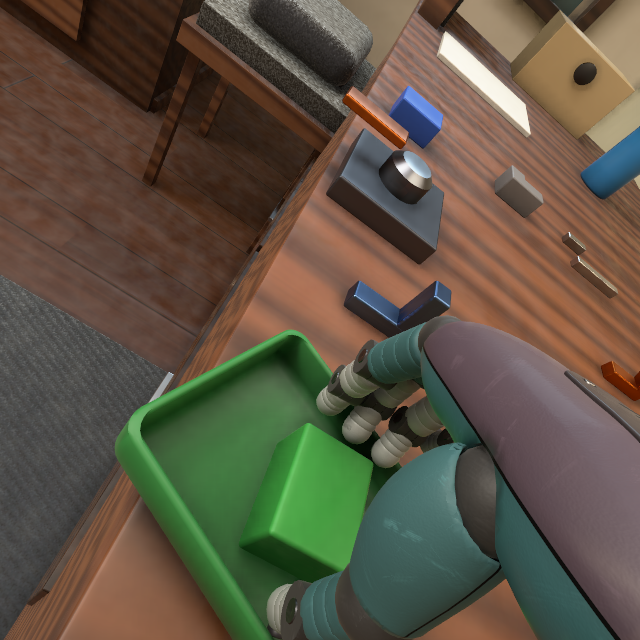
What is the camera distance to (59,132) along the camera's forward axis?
1244 millimetres

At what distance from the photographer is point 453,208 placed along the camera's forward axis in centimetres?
48.3

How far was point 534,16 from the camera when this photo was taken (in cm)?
158.1

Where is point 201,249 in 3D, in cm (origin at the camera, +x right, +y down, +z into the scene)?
(-34.3, -20.4, 130.4)

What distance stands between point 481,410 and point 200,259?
4.127 feet

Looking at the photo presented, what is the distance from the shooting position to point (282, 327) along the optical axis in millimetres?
263

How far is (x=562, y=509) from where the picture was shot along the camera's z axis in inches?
2.84

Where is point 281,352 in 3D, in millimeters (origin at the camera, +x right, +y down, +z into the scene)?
(-21, 17, 240)

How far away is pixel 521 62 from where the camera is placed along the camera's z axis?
3.436 feet

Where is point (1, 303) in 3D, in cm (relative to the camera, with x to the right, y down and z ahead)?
(-64.7, -3.4, 91.4)

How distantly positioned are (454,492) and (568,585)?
26 millimetres

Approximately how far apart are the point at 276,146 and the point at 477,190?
1406mm

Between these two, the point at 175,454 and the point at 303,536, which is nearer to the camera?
the point at 303,536

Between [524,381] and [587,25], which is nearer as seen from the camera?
[524,381]

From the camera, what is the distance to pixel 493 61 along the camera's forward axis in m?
1.028

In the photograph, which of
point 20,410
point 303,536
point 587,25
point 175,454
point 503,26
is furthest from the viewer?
point 503,26

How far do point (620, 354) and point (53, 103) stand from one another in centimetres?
149.9

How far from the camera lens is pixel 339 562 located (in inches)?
6.74

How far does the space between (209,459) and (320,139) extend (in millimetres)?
999

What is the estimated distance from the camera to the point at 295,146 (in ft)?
6.152

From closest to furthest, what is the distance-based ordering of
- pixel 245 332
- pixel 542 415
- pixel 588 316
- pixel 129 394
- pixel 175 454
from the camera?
1. pixel 542 415
2. pixel 175 454
3. pixel 245 332
4. pixel 588 316
5. pixel 129 394

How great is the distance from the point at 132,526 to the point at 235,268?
1.204 m

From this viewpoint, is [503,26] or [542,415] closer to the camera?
[542,415]
